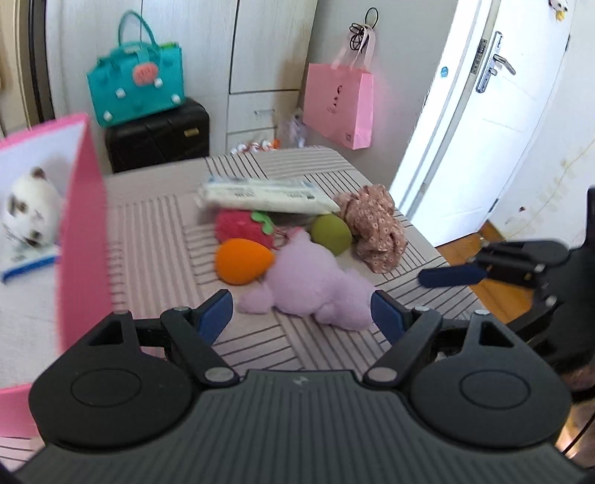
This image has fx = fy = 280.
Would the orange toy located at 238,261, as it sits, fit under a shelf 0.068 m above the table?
Yes.
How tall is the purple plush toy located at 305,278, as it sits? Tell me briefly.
It stands 0.039 m high.
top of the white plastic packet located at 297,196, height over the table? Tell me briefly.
Its top is 0.050 m up.
